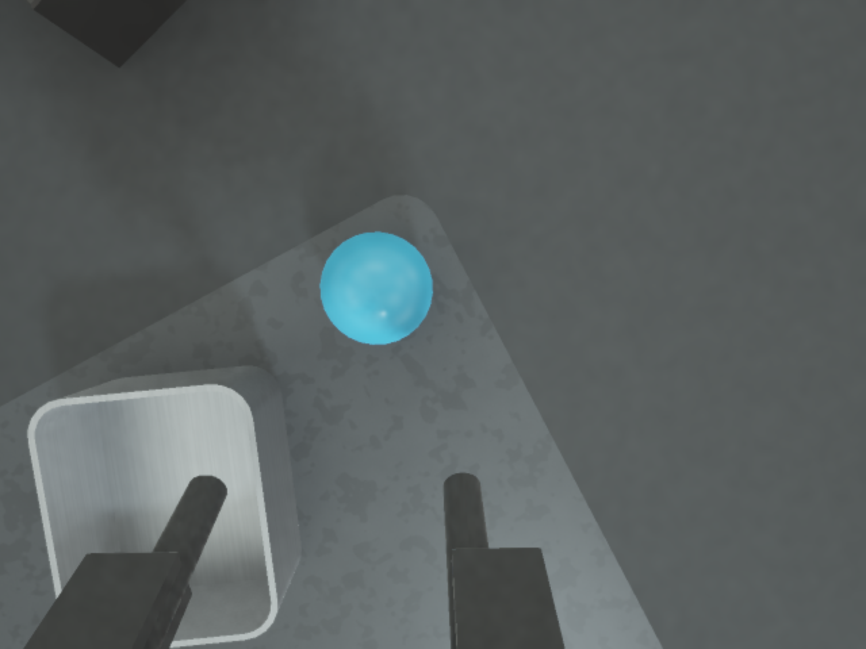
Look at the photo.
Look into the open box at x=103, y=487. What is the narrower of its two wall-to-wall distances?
7.1 cm
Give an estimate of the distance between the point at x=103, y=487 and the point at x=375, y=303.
13.8 cm
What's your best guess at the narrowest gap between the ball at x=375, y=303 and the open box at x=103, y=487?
3.7 cm
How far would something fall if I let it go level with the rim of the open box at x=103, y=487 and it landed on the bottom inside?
3.3 cm
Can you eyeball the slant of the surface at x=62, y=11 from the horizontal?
90 degrees
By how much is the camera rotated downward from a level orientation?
84 degrees
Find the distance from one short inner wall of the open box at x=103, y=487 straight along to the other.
8.7 cm
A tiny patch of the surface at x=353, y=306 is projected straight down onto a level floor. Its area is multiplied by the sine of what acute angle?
66 degrees
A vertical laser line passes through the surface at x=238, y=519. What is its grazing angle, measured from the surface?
90 degrees
